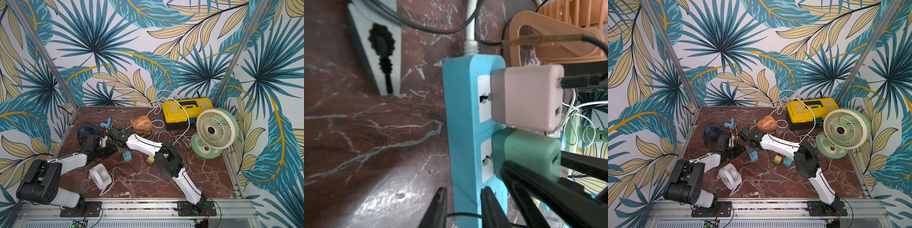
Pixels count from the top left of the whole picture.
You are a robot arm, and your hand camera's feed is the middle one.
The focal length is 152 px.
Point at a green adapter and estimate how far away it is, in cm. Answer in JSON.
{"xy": [529, 150], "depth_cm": 10.7}
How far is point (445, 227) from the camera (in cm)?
8.8
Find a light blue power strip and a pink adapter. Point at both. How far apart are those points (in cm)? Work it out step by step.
Light blue power strip: at (462, 118), depth ~ 11.9 cm
Pink adapter: at (526, 96), depth ~ 10.4 cm
Offset in the image plane ~ 4.6 cm
Depth offset = 11.9 - 10.4 = 1.5 cm
Distance = sqrt(offset in the image plane**2 + depth offset**2) = sqrt(4.6**2 + 1.5**2) = 4.8 cm
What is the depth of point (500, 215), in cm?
6.9
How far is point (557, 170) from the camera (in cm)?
11.0
